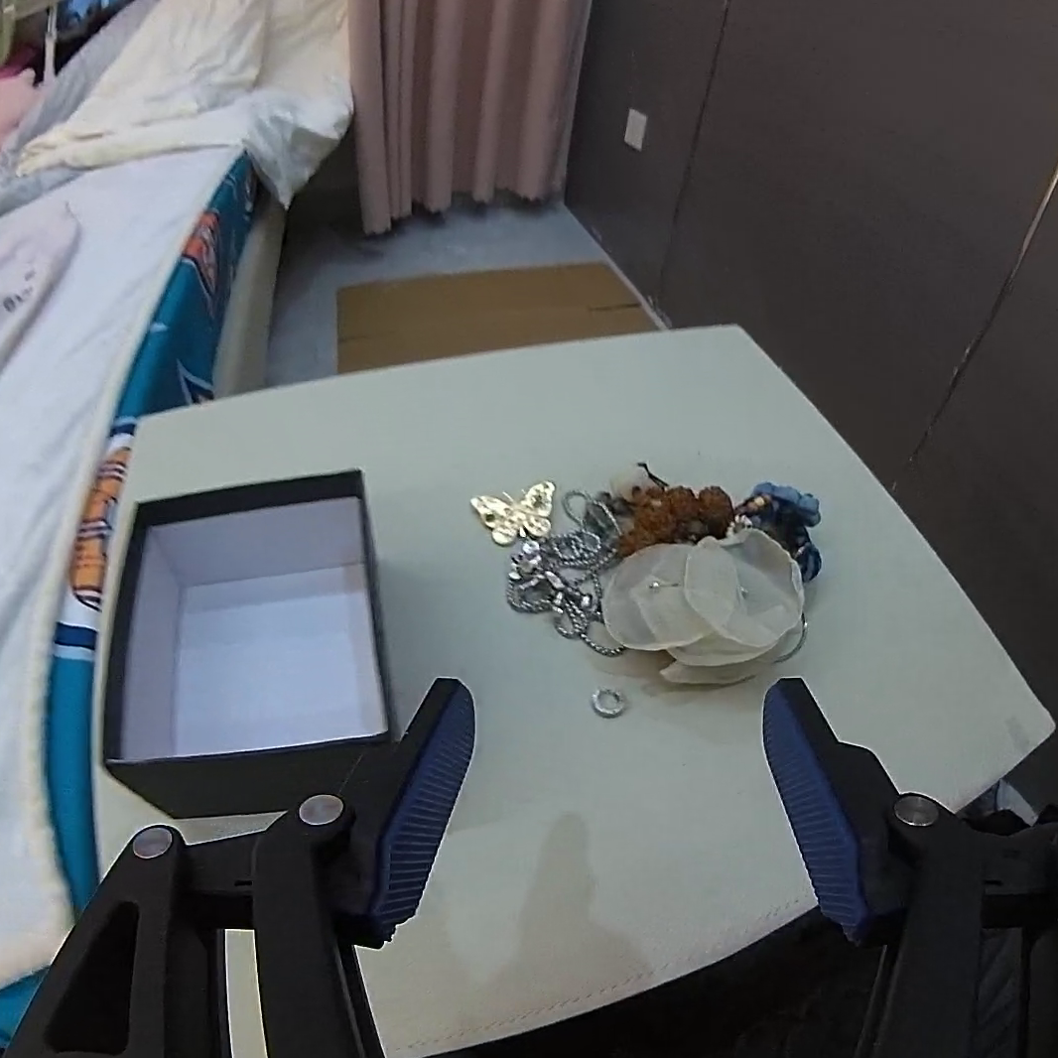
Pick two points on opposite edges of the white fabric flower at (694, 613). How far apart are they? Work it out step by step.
Real span ≈ 8.2 cm
Endpoints: (609, 630), (804, 592)
Apparent span = √((804 − 609)² + (630 − 592)²) = 199 px
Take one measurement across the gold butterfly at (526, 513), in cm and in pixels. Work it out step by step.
Real span ≈ 3.6 cm
Endpoints: (482, 523), (552, 508)
Apparent span = √((552 − 482)² + (523 − 508)²) = 72 px
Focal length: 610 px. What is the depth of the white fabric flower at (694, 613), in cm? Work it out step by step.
Depth = focal length × real span ÷ apparent span = 610 × 8.2 ÷ 199 = 25.1 cm
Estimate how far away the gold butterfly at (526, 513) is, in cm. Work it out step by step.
Depth = focal length × real span ÷ apparent span = 610 × 3.6 ÷ 72 = 30.5 cm
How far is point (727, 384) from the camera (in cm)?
40.2
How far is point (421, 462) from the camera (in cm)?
31.8
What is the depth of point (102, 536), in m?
0.254
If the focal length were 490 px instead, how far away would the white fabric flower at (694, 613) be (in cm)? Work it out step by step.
Depth = focal length × real span ÷ apparent span = 490 × 8.2 ÷ 199 = 20.2 cm
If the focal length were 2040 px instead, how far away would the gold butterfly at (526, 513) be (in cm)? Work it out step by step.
Depth = focal length × real span ÷ apparent span = 2040 × 3.6 ÷ 72 = 102.0 cm
